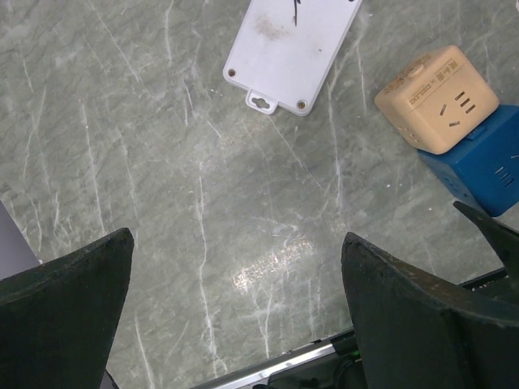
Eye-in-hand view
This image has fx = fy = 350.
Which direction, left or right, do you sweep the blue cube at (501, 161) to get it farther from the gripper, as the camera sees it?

Right.

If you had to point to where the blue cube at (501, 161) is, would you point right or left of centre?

Right.

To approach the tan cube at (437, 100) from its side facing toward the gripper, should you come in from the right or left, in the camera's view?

Left.

